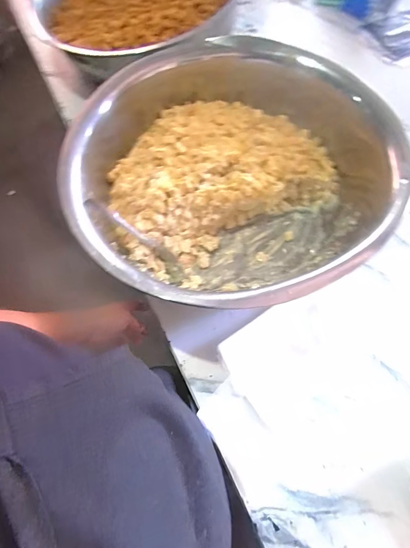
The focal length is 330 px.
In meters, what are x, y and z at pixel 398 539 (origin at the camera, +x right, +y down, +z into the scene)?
(0.276, 0.378, 0.480)

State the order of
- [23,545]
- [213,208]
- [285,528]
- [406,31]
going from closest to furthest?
1. [23,545]
2. [285,528]
3. [213,208]
4. [406,31]

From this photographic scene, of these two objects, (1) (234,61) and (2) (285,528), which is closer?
(2) (285,528)

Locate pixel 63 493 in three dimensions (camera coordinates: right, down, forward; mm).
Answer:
(-73, 113, 169)

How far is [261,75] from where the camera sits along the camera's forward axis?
2.345 ft

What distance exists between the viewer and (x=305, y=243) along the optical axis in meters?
0.65

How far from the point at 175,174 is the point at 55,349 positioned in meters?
0.45

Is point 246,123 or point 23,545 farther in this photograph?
point 246,123

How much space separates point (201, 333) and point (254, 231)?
0.24 meters

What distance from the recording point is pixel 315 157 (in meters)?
0.66

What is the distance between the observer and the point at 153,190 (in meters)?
0.59

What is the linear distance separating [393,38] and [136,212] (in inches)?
37.10

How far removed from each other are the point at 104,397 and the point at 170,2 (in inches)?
39.00

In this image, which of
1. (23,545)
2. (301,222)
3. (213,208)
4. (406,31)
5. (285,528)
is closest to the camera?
(23,545)

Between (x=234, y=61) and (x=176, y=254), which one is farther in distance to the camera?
(x=234, y=61)

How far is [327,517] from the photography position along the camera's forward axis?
1.593 feet

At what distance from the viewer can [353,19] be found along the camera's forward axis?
979 mm

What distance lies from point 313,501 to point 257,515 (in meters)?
0.09

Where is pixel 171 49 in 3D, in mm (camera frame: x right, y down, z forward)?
(-67, -451, 647)

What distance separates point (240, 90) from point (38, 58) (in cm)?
59.4

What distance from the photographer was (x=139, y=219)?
0.59 meters

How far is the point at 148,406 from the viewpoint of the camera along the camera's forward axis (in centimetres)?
24.8

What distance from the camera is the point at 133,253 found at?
0.58 meters
